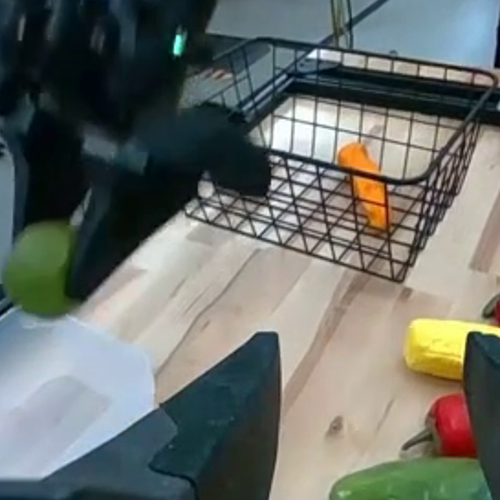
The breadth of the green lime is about 3.2 cm.
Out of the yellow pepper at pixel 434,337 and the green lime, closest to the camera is the green lime.
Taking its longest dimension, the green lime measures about 4.5 cm.
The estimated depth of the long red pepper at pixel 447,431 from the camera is 36.7 cm.
